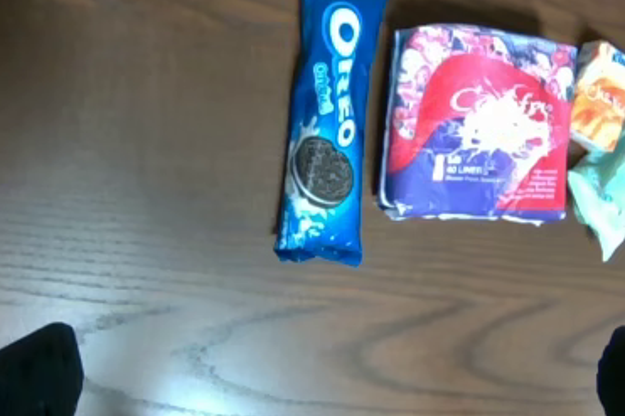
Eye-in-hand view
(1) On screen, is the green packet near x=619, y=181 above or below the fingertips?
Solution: above
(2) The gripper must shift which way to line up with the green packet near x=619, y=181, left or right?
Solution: right
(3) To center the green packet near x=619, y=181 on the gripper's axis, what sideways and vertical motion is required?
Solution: right: 21.5 cm / down: 12.2 cm
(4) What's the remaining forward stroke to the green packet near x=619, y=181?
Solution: 29.8 cm
